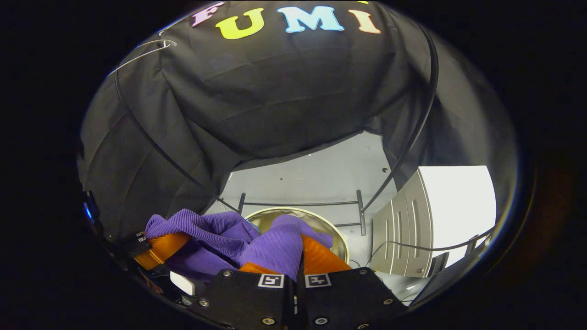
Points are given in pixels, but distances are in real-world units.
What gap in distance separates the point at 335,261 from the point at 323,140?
1123 millimetres

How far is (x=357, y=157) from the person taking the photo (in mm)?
1032

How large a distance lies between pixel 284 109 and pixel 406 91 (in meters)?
0.911

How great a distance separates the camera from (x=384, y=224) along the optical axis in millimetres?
542

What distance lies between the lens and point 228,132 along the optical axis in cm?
96.7

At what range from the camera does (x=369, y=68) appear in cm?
66.2

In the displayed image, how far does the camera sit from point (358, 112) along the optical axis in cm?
96.1

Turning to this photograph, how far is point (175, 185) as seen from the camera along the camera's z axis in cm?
72.6

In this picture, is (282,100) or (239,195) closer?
(282,100)

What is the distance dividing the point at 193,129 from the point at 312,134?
89.4cm

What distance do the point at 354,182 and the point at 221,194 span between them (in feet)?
3.417

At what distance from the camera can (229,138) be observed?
1.013 metres

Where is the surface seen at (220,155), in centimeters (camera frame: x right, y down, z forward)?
(-60.6, -12.4, 108.8)

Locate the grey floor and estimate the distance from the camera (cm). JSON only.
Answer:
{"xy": [312, 178], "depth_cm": 102.2}

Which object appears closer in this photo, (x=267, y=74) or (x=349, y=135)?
(x=267, y=74)

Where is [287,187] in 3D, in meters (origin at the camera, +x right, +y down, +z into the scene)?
(-0.048, 0.149, 1.021)

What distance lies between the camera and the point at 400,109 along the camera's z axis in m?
0.790

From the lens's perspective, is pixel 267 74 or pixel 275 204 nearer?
pixel 267 74
